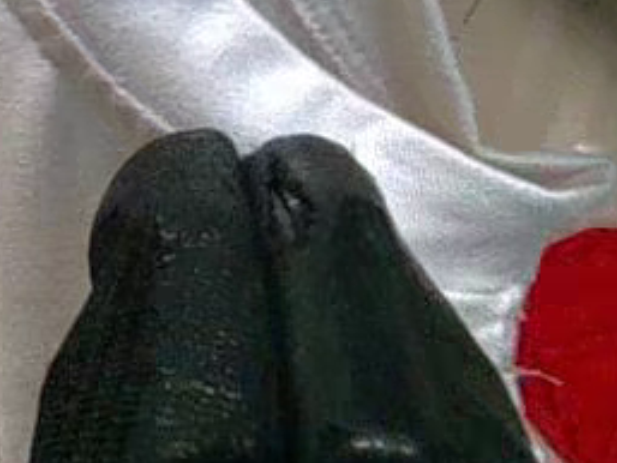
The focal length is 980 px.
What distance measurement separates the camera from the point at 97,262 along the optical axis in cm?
7.5

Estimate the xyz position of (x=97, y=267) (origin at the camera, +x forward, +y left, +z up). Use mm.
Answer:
(74, 16, -3)

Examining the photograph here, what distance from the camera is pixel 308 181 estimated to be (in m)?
0.082

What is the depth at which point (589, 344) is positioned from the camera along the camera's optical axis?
33.72 inches

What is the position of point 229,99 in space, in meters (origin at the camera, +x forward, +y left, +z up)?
(0.113, 0.009, 0.015)

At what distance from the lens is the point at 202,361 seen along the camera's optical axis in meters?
0.062

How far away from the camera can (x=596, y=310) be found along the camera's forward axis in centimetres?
87.5

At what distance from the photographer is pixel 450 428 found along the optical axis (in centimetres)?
6.2

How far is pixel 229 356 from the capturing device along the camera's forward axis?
63 mm

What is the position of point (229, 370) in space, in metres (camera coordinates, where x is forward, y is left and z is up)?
(0.062, 0.005, -0.009)

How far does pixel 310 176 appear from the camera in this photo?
8.2 centimetres

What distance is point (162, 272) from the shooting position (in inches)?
2.66
